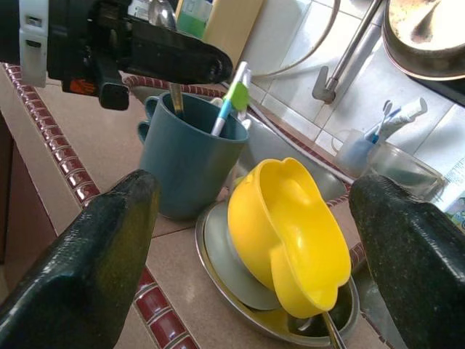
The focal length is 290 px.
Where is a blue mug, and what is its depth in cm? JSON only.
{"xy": [190, 163], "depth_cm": 23.5}
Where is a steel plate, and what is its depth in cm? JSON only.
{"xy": [261, 318], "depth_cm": 20.2}
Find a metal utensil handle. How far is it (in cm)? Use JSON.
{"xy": [177, 98], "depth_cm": 24.3}
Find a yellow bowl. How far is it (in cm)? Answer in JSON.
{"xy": [290, 236], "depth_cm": 26.1}
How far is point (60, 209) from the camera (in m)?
0.27
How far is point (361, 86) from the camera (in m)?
0.63
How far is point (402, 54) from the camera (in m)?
0.53
